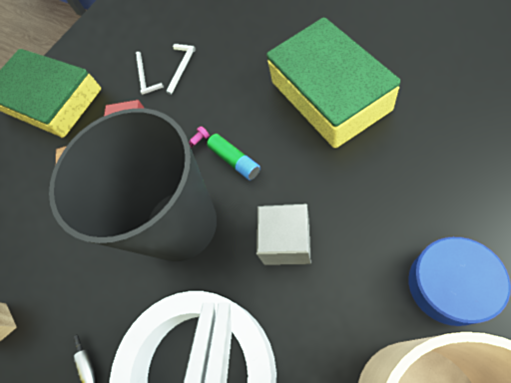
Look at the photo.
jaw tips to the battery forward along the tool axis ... 17.9 centimeters
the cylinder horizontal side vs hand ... Right
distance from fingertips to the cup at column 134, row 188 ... 17.1 centimeters
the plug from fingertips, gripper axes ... Left 10.7 centimeters, down 11.4 centimeters, forward 8.8 centimeters
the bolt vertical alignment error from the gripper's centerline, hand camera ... Up 2.1 centimeters
